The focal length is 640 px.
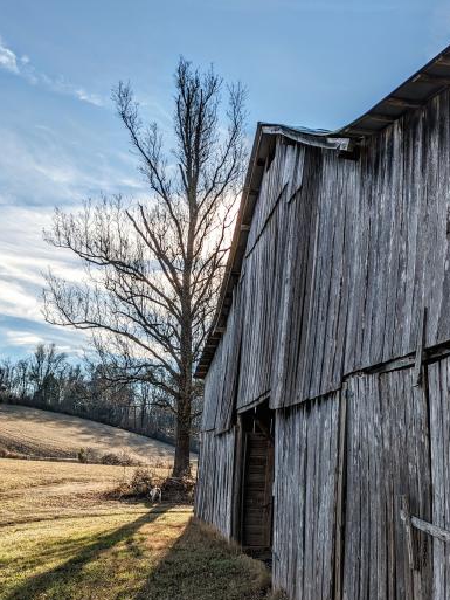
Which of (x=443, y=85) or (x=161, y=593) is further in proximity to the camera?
(x=161, y=593)

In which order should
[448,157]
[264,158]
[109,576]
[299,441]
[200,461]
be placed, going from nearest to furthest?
[448,157]
[299,441]
[109,576]
[264,158]
[200,461]

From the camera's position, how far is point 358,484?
6.42 m

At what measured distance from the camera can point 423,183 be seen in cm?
568

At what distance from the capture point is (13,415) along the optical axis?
52.9 metres

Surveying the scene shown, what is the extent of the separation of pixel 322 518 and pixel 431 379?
304 centimetres

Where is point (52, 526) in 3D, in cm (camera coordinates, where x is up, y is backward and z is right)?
(-580, -1600, -443)

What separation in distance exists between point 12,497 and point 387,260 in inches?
759

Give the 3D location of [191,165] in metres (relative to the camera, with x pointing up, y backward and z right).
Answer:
(5.82, -28.41, -1.46)

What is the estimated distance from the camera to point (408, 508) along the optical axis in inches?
208

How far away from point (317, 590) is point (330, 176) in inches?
201

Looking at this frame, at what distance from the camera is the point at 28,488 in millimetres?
23727

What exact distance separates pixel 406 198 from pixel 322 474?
3.45 metres

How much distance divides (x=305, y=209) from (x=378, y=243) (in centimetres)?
294

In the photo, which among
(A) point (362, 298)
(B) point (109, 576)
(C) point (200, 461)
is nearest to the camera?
(A) point (362, 298)

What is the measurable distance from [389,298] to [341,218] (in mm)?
1982

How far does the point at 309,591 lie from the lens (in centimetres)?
751

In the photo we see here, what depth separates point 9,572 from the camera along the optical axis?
1043cm

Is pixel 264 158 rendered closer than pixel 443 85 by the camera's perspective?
No

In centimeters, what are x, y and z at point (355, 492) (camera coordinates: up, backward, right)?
(-200, -645, 136)

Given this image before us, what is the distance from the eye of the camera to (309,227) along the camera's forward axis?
9.07 m

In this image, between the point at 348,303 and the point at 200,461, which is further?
the point at 200,461

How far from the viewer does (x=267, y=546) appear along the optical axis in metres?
13.1
